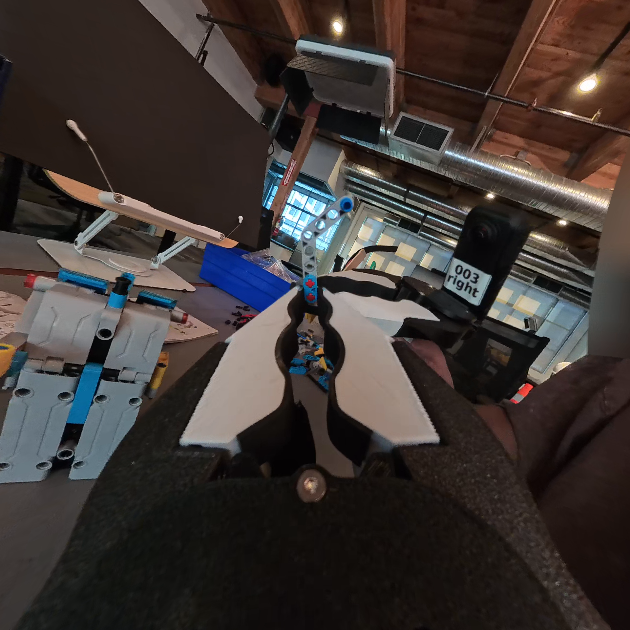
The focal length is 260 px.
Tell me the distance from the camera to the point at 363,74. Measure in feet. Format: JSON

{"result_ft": 2.1}

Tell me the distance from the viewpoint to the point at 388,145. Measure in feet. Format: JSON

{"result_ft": 11.6}

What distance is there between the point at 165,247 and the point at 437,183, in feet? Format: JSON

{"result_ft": 15.3}

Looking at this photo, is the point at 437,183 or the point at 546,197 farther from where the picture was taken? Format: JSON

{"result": "point at 437,183"}

